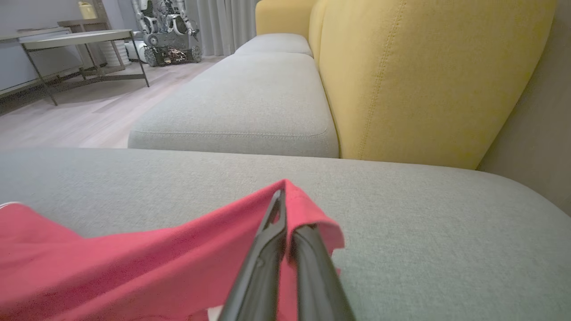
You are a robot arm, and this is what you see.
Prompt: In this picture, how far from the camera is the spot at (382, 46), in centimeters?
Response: 38.7 centimeters.

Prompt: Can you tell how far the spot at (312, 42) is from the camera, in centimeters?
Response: 169.9 centimeters.

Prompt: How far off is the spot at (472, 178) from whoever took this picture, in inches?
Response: 13.9 inches.

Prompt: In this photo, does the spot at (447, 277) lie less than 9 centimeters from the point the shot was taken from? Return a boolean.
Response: False

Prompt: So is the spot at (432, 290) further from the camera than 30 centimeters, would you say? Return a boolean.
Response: False

